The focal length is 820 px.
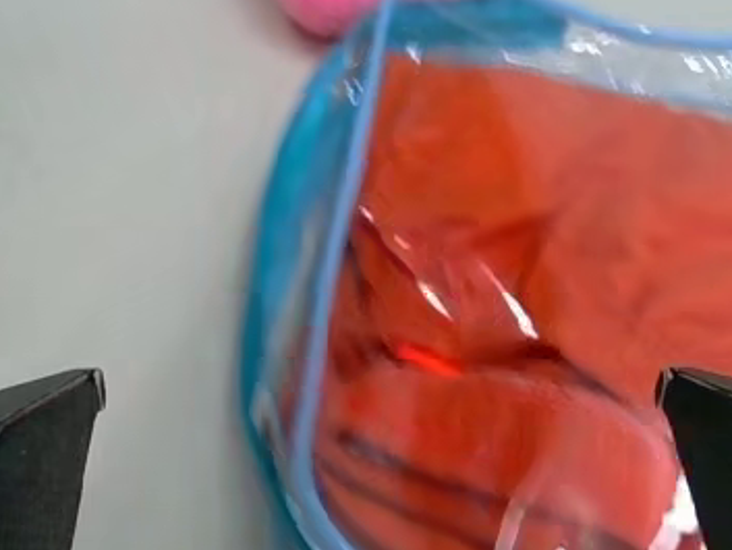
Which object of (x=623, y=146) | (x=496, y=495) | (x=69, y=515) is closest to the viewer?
(x=69, y=515)

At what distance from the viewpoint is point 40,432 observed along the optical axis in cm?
8.0

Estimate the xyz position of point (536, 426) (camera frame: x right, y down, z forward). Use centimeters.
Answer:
(4.1, 3.7, 20.2)

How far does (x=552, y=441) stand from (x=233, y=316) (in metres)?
0.10

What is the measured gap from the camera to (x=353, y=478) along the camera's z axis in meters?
0.19

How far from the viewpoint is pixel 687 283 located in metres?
0.24

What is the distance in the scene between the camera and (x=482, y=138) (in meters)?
0.27

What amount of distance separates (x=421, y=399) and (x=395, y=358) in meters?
0.01

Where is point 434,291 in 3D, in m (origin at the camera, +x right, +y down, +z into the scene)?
(0.019, 0.005, 0.231)

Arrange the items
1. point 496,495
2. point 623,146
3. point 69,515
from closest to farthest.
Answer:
point 69,515 < point 496,495 < point 623,146

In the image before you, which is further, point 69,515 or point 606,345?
point 606,345

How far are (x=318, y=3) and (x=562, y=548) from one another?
221 millimetres

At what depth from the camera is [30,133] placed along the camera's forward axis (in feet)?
0.96

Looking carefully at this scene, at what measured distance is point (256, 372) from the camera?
0.719 ft

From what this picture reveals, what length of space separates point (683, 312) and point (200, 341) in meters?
0.14

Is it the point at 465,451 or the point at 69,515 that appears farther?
the point at 465,451

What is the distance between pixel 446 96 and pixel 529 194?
0.160ft

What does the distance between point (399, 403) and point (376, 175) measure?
0.270ft

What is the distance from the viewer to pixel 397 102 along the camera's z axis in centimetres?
27.8

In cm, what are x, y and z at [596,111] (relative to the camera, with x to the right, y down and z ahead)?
(7.9, -5.6, 29.0)

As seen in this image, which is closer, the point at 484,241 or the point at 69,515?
the point at 69,515

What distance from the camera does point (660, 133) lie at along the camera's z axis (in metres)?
0.29

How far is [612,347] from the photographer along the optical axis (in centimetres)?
22.2
